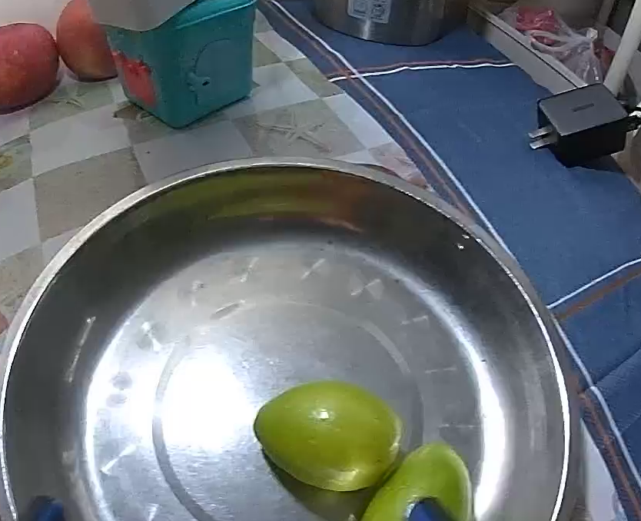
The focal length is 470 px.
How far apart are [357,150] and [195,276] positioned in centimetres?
13.3

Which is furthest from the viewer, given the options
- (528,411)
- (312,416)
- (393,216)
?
(393,216)

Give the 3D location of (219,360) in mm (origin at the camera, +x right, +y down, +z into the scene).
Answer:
(-44, 43, 197)

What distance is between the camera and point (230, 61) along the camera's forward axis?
0.920 feet

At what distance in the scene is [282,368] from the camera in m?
0.198

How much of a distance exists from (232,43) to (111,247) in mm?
156

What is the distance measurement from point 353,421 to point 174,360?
0.286 ft

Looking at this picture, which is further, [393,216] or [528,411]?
[393,216]

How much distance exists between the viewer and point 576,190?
1.004ft

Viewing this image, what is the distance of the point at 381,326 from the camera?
215mm

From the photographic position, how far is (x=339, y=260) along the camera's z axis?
0.764 ft

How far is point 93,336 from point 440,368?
6.13 inches

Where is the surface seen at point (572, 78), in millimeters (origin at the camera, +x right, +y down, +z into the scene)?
(267, -204, 422)

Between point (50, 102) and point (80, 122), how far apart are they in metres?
0.054

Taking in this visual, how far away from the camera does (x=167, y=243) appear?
8.50 inches

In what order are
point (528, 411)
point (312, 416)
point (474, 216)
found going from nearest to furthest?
1. point (312, 416)
2. point (528, 411)
3. point (474, 216)

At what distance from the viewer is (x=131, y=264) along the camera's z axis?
0.206 meters

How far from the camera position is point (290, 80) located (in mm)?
337

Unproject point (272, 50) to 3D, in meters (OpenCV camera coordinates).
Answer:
(-0.032, -0.178, 0.368)

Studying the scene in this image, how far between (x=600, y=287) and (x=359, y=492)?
0.642 ft

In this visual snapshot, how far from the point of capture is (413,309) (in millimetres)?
221

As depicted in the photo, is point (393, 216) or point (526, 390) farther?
point (393, 216)

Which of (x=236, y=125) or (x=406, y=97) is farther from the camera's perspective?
(x=406, y=97)
